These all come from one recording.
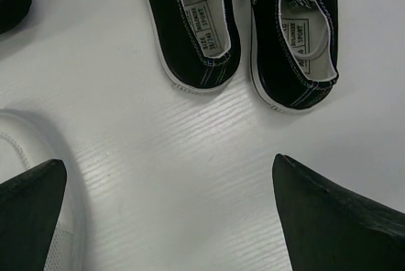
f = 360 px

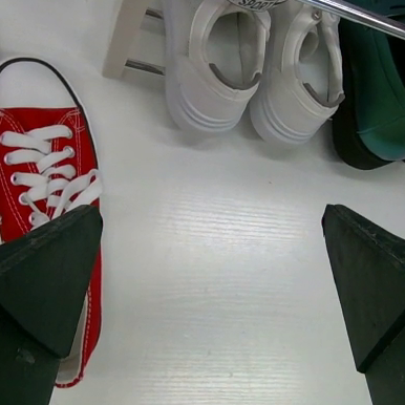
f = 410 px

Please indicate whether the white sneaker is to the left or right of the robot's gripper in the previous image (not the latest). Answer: Left
